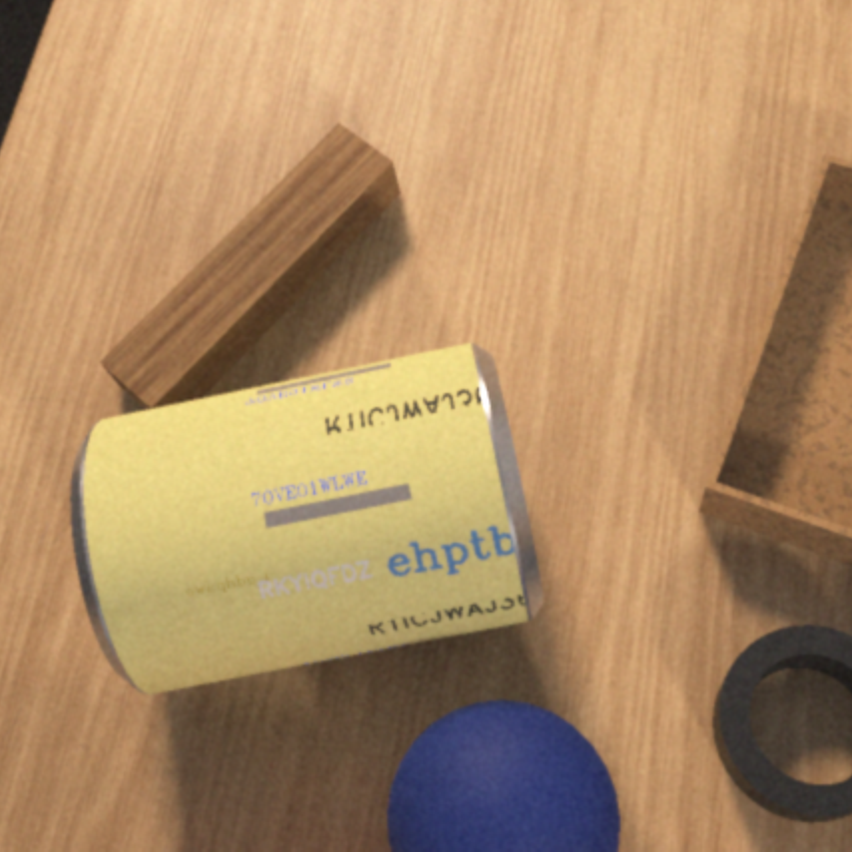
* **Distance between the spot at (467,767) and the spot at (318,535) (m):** 0.06 m
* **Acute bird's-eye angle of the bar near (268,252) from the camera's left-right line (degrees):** 48°
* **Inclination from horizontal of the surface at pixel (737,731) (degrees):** 0°
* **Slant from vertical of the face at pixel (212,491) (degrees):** 88°
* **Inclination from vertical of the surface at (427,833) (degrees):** 53°
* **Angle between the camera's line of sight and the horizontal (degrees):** 68°
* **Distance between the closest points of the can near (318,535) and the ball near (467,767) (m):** 0.02 m
